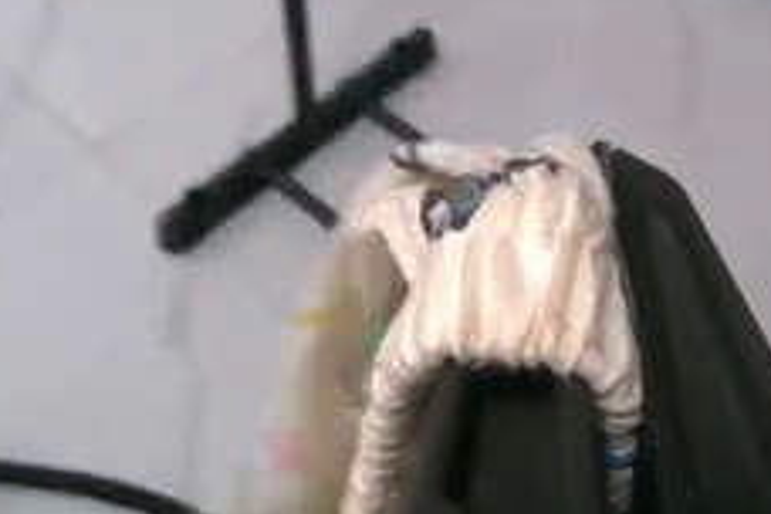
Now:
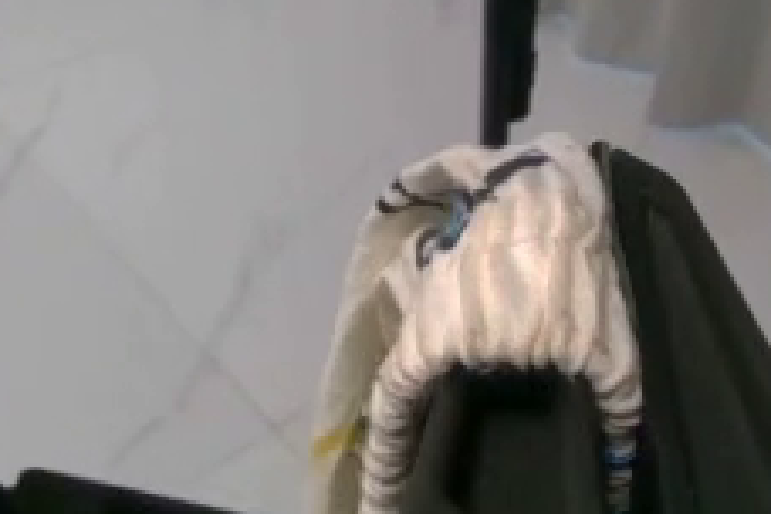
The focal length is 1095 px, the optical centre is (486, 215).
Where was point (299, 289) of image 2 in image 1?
[109, 15]
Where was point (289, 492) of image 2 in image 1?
[114, 206]
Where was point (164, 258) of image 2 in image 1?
out of view
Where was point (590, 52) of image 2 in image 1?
out of view
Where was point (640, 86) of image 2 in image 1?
out of view
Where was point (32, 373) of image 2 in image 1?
out of view
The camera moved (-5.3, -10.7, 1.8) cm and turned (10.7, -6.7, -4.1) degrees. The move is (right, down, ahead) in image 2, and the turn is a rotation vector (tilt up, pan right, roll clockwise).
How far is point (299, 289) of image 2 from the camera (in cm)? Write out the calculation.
Match in image 1: (109, 15)
Lens distortion: small
With the camera's turn undone = (109, 15) rotated by (-10.7, 6.7, 4.1) degrees = (260, 204)
Disparity in y = 204 - 289 = -85 px
Pixels from centre = 204 - 215 = -11 px
Depth = (focal length · move down - pixels from centre · move ahead) / disparity = (1095 · (-10.7) - (-11) · 1.8) / (-85) = (-11716.5 - (-19.8)) / (-85) = -11696.7 / (-85) = 137.6 cm
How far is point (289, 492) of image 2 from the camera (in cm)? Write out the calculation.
Match in image 1: (114, 206)
Lens distortion: small
With the camera's turn undone = (114, 206) rotated by (-10.7, 6.7, 4.1) degrees = (242, 388)
Disparity in y = 388 - 492 = -104 px
Pixels from centre = 388 - 215 = 173 px
Depth = (focal length · move down - pixels from centre · move ahead) / disparity = (1095 · (-10.7) - 173 · 1.8) / (-104) = (-11716.5 - 311.4) / (-104) = -12027.9 / (-104) = 115.7 cm
